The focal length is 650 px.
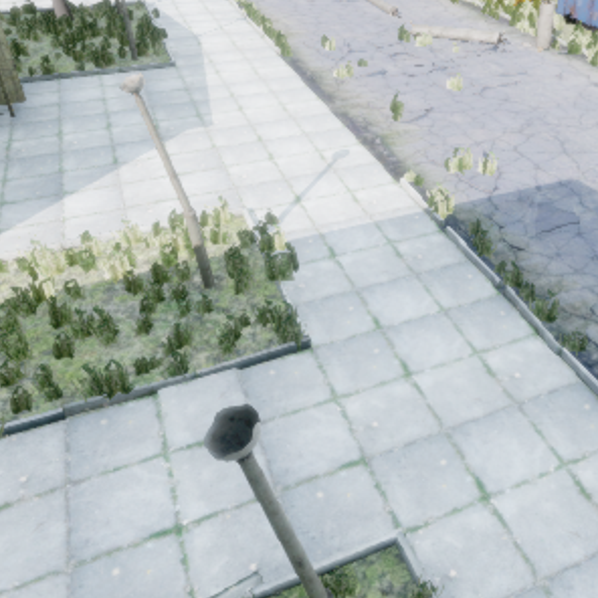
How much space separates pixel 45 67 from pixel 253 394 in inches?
551

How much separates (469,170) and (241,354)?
6526 mm

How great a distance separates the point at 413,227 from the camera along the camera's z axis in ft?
36.9

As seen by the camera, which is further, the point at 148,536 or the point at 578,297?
the point at 578,297

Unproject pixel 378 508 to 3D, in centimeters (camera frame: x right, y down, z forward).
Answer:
(90, 216, 697)

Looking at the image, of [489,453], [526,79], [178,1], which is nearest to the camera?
[489,453]

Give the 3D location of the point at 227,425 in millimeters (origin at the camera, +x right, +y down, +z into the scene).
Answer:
(-350, 679, 3826)

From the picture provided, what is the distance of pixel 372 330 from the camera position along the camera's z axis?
9.18 metres

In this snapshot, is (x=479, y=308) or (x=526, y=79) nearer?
(x=479, y=308)

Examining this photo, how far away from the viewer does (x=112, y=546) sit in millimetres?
7085

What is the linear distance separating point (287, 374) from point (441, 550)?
3.06 m

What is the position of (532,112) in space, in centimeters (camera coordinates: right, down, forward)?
(588, -471, 1506)

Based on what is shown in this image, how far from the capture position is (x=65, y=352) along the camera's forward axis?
370 inches

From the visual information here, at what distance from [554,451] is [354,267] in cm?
443

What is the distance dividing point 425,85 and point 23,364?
12.2 metres

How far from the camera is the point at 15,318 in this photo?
996 cm

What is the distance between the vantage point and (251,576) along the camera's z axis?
21.2 ft

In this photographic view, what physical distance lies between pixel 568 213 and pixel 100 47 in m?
16.0

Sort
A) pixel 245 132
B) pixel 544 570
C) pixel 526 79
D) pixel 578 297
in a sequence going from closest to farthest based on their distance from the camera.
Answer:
pixel 544 570 → pixel 578 297 → pixel 245 132 → pixel 526 79

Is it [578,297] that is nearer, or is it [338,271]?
[578,297]

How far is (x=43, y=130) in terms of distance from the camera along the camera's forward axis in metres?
15.7

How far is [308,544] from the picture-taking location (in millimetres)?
6772

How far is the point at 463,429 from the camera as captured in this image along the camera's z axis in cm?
762
